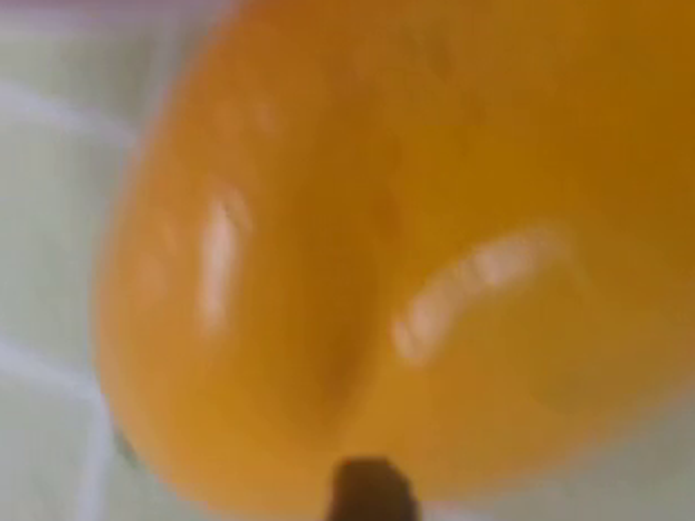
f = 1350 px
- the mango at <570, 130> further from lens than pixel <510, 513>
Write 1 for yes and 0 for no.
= 0
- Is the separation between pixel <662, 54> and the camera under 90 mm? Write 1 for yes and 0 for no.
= 0
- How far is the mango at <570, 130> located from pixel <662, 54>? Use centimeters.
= 1.2
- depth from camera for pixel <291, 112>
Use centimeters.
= 15.9
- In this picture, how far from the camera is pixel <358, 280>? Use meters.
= 0.158
